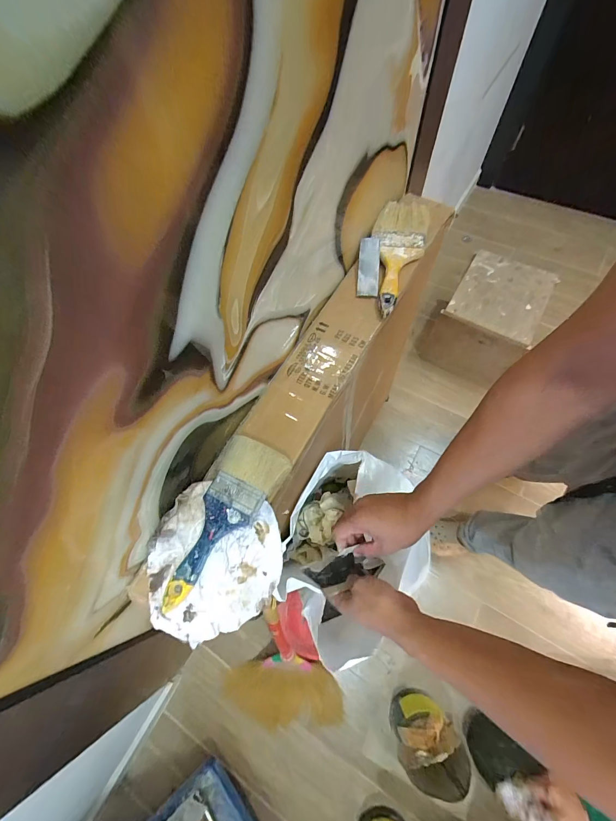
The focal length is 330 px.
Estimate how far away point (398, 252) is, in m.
0.558
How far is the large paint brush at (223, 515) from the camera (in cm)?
41.4
